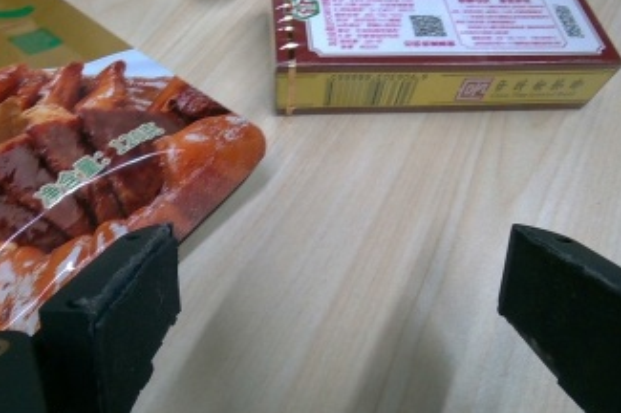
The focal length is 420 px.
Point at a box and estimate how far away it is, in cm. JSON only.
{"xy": [383, 50], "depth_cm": 13.6}
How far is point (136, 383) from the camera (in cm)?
7.4
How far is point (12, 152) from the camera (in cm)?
12.5
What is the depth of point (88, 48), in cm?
15.6
